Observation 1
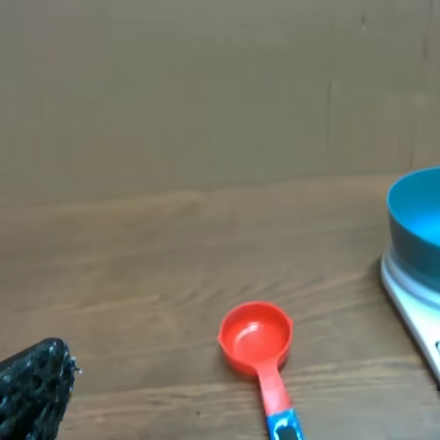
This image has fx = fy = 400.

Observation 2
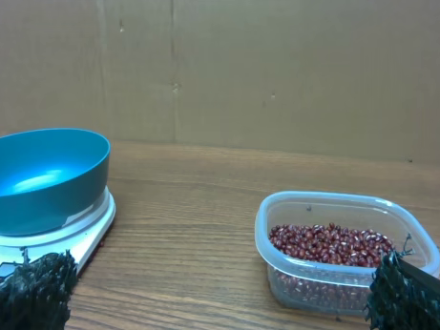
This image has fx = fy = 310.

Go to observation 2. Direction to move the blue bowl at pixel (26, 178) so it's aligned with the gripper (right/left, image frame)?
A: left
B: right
B
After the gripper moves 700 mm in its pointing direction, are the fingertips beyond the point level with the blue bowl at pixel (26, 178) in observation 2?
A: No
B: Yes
B
